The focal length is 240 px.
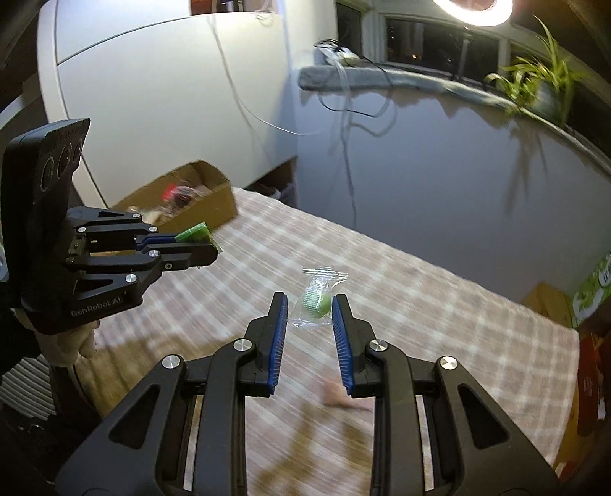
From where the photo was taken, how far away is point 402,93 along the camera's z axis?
1.543 feet

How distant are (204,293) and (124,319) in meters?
0.13

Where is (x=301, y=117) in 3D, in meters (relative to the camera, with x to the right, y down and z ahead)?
(-0.018, -0.404, 0.698)

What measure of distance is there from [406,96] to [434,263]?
534 millimetres

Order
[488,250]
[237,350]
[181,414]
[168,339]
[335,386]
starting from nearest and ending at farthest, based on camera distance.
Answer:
[181,414] < [237,350] < [335,386] < [168,339] < [488,250]

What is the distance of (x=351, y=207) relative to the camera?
2.662 feet

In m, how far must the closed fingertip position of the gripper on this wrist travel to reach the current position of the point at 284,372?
0.11

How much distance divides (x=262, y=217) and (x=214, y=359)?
304mm

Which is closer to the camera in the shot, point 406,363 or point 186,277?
point 406,363

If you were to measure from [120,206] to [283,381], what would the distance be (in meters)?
0.42

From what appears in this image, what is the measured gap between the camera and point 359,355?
0.07m

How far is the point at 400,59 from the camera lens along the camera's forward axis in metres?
0.93

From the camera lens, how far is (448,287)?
243 millimetres

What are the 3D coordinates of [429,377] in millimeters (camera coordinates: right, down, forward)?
(41, 46, 62)

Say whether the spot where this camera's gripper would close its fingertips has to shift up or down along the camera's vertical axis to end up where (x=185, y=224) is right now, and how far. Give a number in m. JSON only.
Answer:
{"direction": "up", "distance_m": 0.058}

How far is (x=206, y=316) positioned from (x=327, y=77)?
654 millimetres

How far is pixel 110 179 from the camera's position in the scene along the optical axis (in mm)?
338

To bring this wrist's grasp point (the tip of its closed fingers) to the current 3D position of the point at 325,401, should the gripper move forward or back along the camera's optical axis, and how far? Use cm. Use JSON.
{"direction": "forward", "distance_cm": 4.3}

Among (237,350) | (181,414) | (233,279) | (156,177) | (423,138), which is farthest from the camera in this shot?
(423,138)

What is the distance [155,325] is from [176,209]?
0.18m

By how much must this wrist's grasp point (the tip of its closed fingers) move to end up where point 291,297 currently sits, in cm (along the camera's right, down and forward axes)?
(-1.8, 2.7, 12.7)

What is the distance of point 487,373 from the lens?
15.9 centimetres

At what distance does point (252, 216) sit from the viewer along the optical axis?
363mm

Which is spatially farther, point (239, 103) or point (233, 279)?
point (239, 103)

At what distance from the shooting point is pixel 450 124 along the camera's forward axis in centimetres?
44.4

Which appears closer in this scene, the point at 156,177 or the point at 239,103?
the point at 156,177

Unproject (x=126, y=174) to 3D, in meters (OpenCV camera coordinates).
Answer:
(-0.376, -0.138, 0.367)
